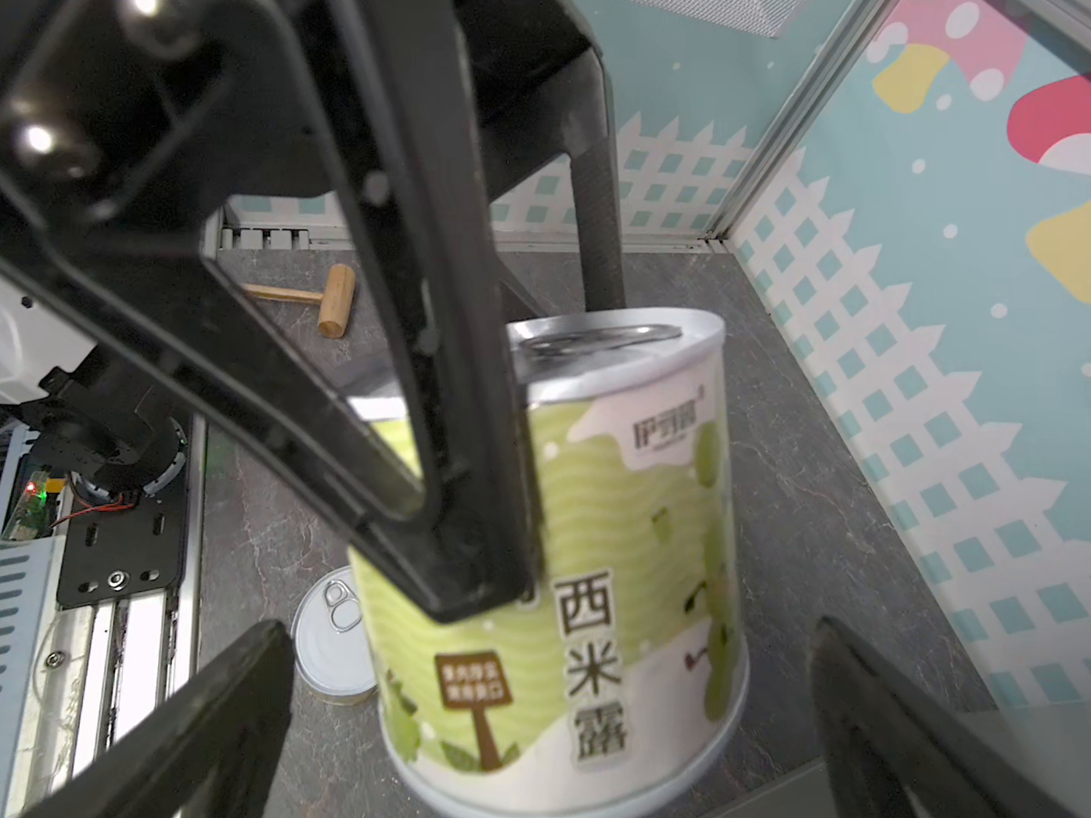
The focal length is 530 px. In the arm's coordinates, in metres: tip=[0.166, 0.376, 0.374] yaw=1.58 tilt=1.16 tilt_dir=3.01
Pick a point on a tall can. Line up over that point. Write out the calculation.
Tall can: at (558, 711)
Spot straight below the gripper: (543, 657)
Gap right in the picture ≈ -0.003 m
Gap up in the picture ≈ -0.010 m
Picture right, in the arm's axes = (cos(yaw), sin(yaw)) = (cos(1.58), sin(1.58)) = (-0.009, 1.000)
Picture up, in the arm's axes = (-sin(yaw), cos(yaw)) = (-1.000, -0.009)
Move = gap right × picture right + gap up × picture up = -0.003 × (-0.009, 1.000) + (-0.010) × (-1.000, -0.009) = (0.010, -0.003) m
Target = tip + move = (0.166, 0.376) + (0.010, -0.003) = (0.176, 0.373) m
Length of the move = √(0.010² + (-0.003)²) = 0.010 m
Lined up already (within 0.02 m)? 0.010 < 0.02, so yes
